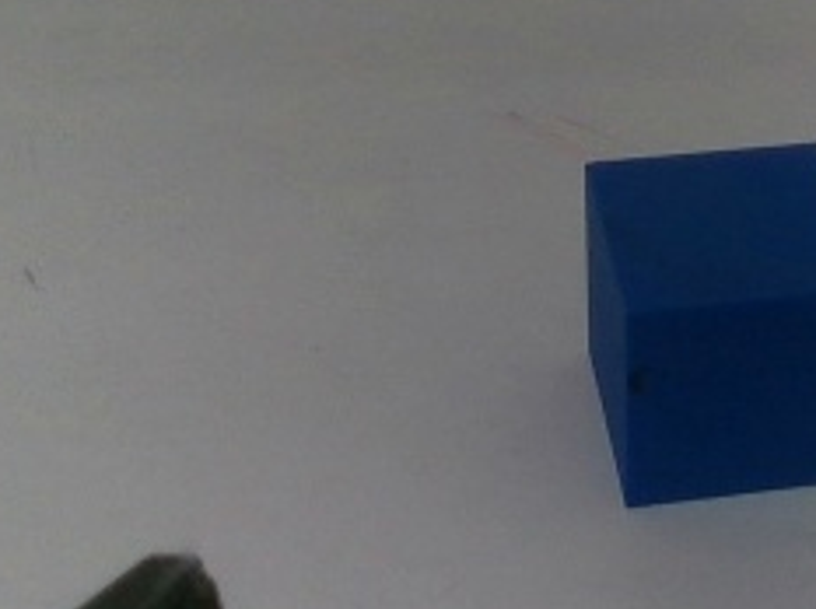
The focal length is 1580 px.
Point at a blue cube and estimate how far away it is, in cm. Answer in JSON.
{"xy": [740, 288], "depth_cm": 28.8}
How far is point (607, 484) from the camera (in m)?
0.319
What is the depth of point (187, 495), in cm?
31.6
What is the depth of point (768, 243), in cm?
29.9
